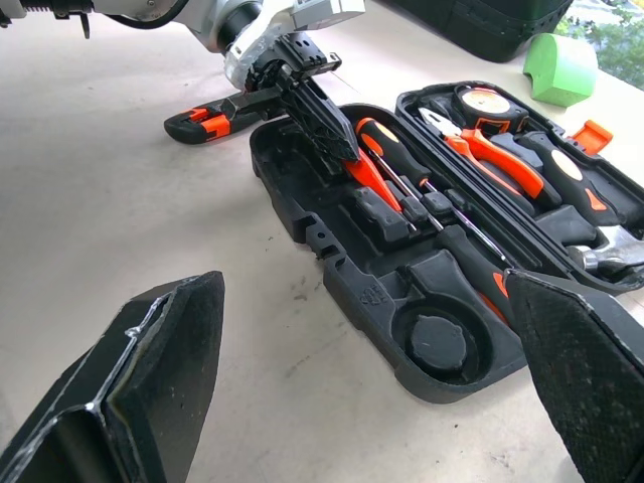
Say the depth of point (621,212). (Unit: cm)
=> ~32.5cm
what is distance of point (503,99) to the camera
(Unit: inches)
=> ~15.4in
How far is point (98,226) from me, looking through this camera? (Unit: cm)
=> ~27.5cm
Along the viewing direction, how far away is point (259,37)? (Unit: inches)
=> ~11.2in
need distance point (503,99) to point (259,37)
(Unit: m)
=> ~0.250m
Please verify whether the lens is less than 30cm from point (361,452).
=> yes
